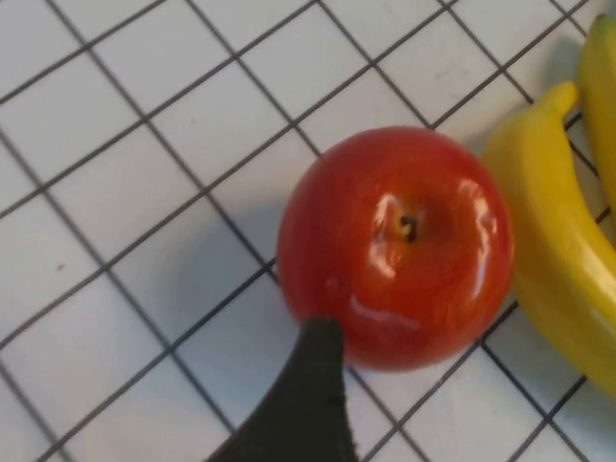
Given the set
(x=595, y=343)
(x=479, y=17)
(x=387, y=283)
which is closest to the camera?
(x=387, y=283)

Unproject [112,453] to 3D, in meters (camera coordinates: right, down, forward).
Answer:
(-0.068, 0.078, 0.222)

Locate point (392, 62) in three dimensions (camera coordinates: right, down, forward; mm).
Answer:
(37, -74, 278)

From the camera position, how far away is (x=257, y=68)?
0.267 metres

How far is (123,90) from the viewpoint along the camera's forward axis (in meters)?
0.256

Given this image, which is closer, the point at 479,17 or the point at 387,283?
the point at 387,283

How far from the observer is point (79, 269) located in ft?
0.773

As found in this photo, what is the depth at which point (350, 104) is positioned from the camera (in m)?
0.270

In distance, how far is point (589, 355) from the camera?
226mm

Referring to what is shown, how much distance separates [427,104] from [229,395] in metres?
0.147

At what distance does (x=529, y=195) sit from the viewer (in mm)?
229

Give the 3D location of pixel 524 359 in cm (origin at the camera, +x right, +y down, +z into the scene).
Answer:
(8.5, 5.1, 25.3)

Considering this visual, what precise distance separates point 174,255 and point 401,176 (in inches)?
4.03

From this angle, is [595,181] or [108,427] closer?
[108,427]

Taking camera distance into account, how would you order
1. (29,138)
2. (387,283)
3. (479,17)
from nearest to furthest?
(387,283), (29,138), (479,17)

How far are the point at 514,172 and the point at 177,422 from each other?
0.153m

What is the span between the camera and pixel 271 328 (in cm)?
24.1

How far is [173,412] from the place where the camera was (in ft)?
0.751

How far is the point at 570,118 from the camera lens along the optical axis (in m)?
0.282

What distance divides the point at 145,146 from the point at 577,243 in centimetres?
16.5

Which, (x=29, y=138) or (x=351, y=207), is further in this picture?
(x=29, y=138)

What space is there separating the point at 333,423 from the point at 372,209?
0.107 metres

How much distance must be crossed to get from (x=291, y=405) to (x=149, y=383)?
0.538 ft
